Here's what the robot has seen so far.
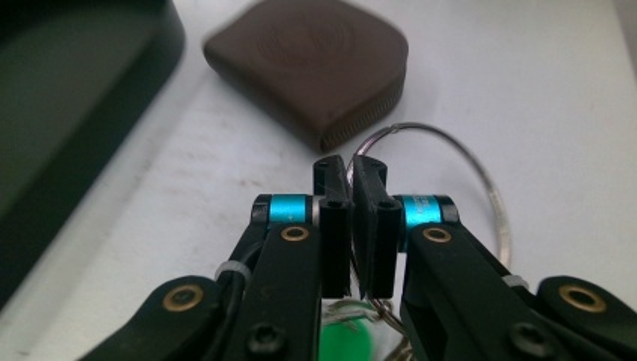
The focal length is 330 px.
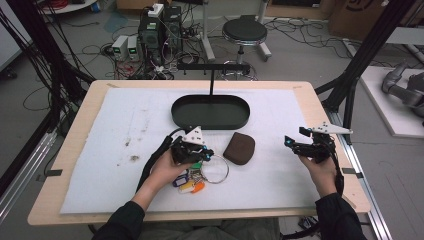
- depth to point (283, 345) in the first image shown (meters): 0.05
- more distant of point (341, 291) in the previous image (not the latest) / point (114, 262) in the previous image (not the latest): point (114, 262) in the previous image (not the latest)
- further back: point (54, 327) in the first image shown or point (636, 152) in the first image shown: point (636, 152) in the first image shown
